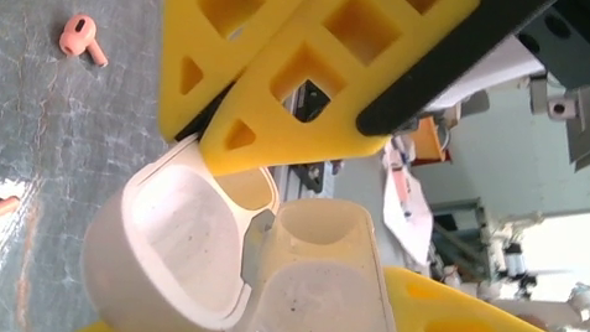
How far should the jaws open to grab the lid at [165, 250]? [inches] about 0.8 inches
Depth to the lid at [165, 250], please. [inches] about 2.2 inches
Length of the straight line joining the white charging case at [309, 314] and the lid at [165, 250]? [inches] about 0.7 inches
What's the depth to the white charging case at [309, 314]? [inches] about 2.3 inches
